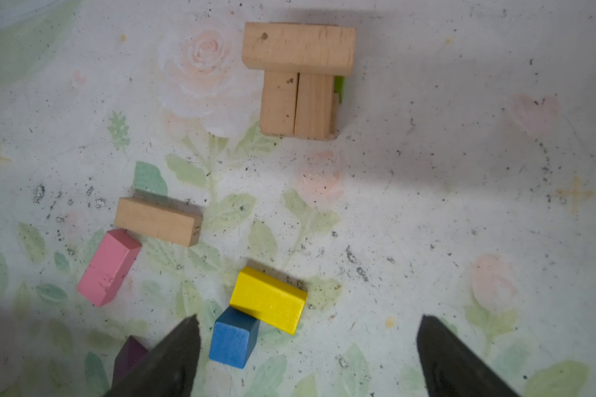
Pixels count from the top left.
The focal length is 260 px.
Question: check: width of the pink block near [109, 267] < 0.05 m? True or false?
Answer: true

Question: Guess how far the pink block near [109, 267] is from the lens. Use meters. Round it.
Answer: 0.23 m

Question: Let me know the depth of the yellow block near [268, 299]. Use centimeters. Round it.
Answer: 22 cm

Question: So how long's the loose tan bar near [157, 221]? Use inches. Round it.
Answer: 3 in

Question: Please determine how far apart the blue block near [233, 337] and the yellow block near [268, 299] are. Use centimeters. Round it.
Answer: 4 cm

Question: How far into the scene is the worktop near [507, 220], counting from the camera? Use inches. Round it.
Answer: 8 in

